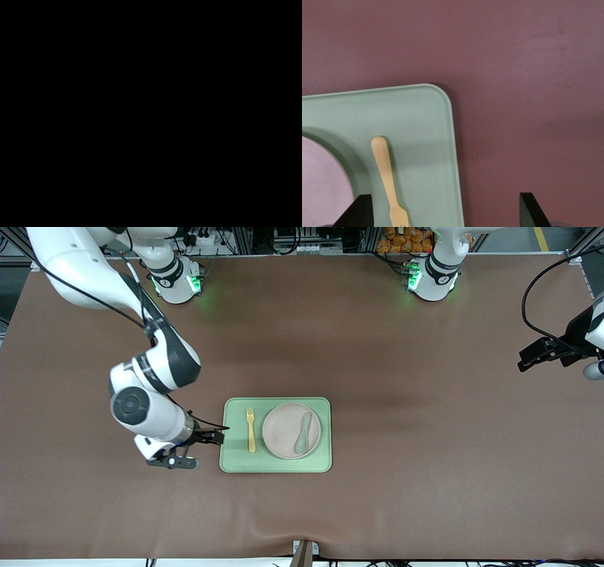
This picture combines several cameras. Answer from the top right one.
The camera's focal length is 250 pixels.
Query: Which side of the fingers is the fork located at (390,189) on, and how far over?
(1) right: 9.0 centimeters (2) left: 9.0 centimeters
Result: (2)
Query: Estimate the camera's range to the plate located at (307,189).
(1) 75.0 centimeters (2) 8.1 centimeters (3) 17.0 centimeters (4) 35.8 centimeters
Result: (4)
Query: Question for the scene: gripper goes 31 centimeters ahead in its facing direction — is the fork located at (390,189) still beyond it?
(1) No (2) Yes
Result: (1)
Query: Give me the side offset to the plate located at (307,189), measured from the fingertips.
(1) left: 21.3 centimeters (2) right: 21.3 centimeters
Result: (1)
